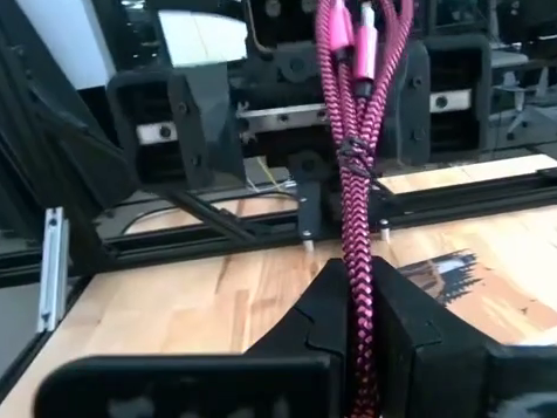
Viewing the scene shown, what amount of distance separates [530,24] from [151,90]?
7.270ft

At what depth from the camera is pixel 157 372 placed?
0.121 feet

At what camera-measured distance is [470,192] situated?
55.7 cm

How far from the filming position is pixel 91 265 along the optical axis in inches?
21.99

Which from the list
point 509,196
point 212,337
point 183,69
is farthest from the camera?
point 509,196

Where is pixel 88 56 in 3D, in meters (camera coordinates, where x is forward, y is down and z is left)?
(2.960, -1.118, 1.385)

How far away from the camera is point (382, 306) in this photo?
3.04 inches

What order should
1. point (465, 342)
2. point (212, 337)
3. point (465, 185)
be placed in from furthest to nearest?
point (465, 185) → point (212, 337) → point (465, 342)

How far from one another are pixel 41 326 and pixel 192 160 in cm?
41.3

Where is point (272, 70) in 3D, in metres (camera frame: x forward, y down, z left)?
(0.167, -0.060, 0.002)

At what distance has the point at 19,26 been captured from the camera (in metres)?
2.395

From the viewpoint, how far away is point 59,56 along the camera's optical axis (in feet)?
9.666

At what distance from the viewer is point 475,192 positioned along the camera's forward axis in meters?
0.555

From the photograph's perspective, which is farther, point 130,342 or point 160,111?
point 130,342

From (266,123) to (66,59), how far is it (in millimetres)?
3354

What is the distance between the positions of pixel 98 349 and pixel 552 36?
2.260 metres

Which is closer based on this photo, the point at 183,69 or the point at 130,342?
the point at 183,69

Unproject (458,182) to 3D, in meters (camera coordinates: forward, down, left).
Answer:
(0.602, -0.044, -0.296)

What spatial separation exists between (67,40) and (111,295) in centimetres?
302.4

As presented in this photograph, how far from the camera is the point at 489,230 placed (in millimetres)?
487

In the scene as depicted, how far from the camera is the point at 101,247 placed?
55.6cm

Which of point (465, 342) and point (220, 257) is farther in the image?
point (220, 257)
